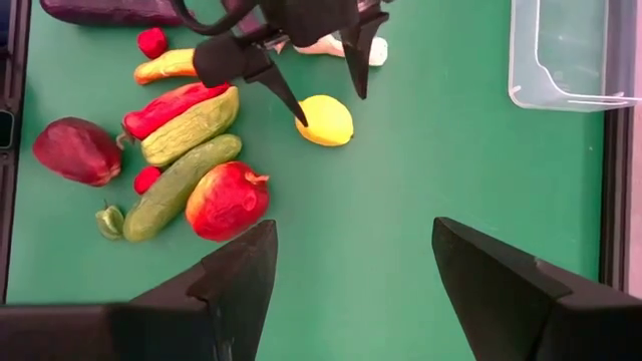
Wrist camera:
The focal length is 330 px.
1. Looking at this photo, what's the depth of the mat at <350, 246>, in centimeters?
40.0 centimeters
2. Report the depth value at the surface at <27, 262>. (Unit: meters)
0.387 meters
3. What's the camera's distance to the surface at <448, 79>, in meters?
0.411 meters
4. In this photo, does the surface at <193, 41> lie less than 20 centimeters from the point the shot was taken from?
No
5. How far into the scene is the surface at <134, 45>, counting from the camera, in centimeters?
39.8 centimeters
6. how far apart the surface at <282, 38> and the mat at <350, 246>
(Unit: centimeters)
24.9 centimeters
